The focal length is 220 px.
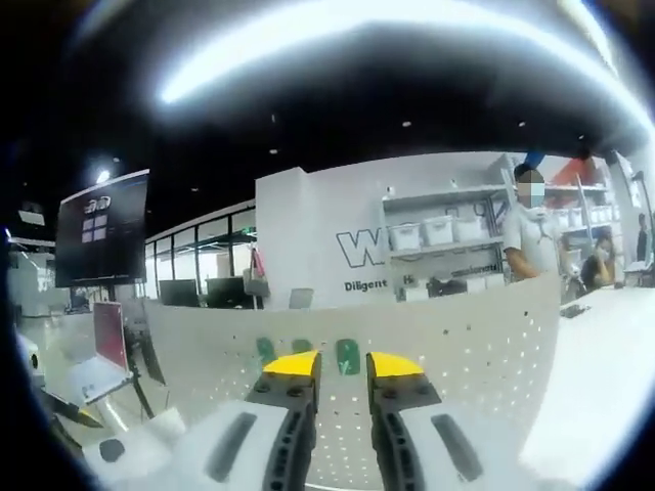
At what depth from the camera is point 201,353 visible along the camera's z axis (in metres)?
0.263

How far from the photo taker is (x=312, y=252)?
2.730m

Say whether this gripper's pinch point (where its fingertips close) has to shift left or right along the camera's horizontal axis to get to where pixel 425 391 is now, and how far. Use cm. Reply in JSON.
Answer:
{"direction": "right", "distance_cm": 2.0}

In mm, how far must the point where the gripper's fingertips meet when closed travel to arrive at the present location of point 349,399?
140

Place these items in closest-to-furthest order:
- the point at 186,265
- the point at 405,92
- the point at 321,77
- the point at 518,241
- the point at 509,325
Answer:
the point at 509,325 < the point at 518,241 < the point at 321,77 < the point at 405,92 < the point at 186,265

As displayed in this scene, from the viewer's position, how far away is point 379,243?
2.654 metres

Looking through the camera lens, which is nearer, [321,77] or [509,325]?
[509,325]

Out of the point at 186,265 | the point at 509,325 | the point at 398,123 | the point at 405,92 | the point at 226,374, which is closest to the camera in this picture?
the point at 509,325

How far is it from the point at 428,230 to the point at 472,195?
85.7 cm

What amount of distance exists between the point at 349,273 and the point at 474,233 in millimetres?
1558

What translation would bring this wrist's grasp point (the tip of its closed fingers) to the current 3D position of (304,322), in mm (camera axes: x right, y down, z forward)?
(-50, 21, 95)

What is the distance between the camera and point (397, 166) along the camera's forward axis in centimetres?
263.5

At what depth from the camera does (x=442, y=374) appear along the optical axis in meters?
0.186

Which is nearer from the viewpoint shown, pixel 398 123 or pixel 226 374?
pixel 226 374

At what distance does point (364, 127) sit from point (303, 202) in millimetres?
1226

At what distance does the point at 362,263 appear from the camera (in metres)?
2.690

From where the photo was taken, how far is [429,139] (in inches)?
90.92

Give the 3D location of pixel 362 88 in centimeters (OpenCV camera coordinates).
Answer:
(20.5, -148.1, 154.9)

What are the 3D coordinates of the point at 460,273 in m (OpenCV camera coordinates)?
(1.379, 0.254, 2.220)

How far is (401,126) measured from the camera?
6.926 ft

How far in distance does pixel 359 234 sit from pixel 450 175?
1465 millimetres

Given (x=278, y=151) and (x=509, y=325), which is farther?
(x=278, y=151)

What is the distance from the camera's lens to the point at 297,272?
268.7cm

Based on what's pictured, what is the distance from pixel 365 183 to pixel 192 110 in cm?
225.8

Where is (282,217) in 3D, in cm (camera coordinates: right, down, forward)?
(-75.6, -45.4, 277.7)

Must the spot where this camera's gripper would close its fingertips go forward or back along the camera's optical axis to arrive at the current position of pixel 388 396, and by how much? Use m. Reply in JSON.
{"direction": "back", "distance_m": 0.061}

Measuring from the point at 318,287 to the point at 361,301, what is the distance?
0.576 meters
